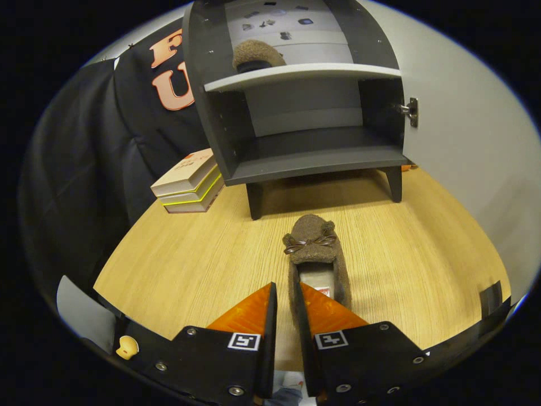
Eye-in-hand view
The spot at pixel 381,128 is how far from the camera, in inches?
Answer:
15.2 inches.
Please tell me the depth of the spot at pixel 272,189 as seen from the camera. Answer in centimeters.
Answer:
51.7 centimeters.
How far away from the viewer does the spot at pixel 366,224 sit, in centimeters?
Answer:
32.6 centimeters.
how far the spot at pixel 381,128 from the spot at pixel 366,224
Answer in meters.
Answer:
0.298 meters.
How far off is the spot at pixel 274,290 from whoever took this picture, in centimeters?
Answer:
12.9 centimeters.
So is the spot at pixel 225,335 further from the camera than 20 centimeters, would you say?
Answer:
No.
